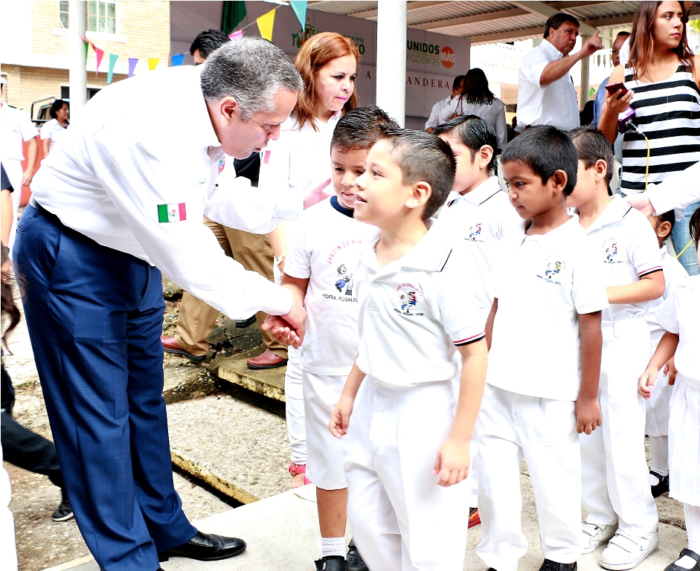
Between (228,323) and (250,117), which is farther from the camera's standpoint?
(228,323)

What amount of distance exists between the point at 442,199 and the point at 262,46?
712mm

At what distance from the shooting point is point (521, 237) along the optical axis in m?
2.41

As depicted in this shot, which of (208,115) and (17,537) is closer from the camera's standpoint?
(208,115)

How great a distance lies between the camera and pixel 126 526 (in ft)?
7.50

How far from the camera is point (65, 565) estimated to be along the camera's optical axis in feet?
8.25

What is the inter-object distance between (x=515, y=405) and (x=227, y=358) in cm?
288

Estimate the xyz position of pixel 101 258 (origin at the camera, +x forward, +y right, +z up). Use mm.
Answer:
(2201, -780, 85)

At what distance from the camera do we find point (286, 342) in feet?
7.63

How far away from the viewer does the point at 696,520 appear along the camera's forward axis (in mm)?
2477

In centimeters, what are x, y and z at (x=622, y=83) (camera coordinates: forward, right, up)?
(340, 132, 98)

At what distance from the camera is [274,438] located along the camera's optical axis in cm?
406

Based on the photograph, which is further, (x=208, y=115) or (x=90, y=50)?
(x=90, y=50)

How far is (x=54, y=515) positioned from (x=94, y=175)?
190 centimetres

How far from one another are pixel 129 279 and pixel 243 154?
0.55 meters

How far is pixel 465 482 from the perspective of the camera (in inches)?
78.0

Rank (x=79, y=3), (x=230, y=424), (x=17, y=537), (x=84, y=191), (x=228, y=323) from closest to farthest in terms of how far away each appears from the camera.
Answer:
1. (x=84, y=191)
2. (x=17, y=537)
3. (x=230, y=424)
4. (x=228, y=323)
5. (x=79, y=3)

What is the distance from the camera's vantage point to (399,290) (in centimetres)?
188

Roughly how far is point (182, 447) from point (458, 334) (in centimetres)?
256

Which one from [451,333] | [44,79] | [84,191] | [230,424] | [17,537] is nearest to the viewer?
[451,333]

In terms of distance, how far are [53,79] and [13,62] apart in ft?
5.51

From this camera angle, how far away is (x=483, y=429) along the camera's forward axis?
2453 millimetres

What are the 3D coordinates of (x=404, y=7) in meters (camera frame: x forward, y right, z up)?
(4.25, 0.33, 1.68)
